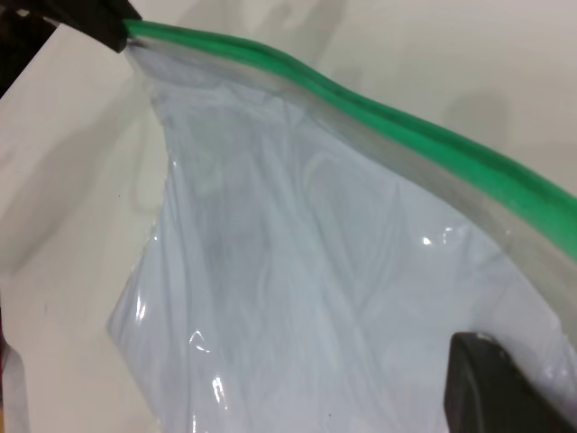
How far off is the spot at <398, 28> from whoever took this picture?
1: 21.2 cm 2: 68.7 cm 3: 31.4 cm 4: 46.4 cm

3

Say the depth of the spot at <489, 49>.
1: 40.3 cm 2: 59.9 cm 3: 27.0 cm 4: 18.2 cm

3

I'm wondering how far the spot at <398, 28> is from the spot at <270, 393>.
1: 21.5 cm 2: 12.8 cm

1

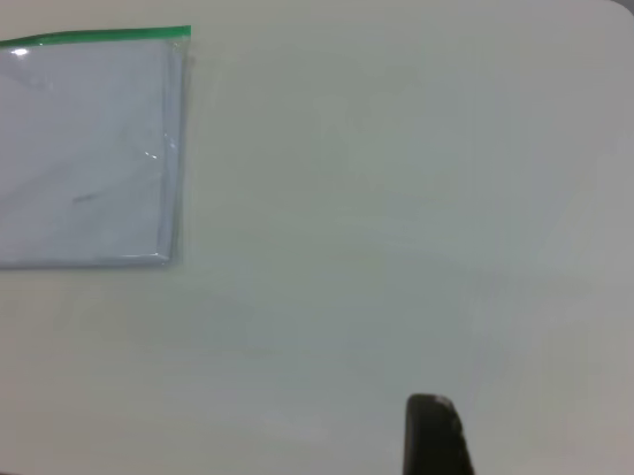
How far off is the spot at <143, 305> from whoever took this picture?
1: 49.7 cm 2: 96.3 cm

1

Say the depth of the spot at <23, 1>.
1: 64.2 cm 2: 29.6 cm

1

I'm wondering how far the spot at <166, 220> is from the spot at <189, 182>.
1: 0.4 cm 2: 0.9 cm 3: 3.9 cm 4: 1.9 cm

3

